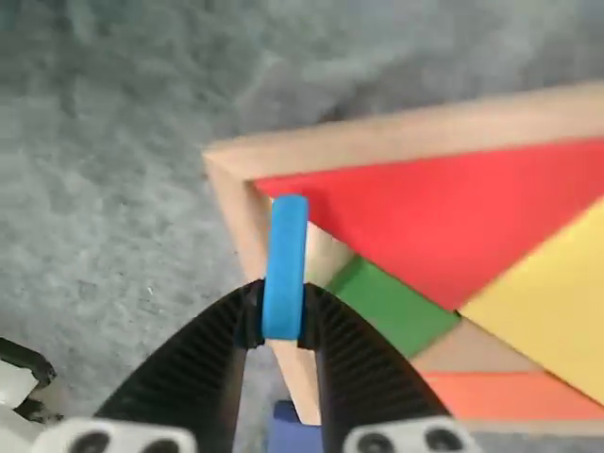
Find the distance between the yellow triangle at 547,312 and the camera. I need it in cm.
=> Estimated at 12.9 cm.
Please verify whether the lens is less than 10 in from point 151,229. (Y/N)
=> Y
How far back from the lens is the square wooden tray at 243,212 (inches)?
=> Estimated at 5.1 in.
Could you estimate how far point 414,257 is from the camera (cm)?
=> It's roughly 12.4 cm from the lens.
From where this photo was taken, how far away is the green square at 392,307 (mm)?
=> It's about 134 mm away.
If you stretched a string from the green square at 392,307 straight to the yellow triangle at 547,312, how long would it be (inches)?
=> roughly 1.8 in
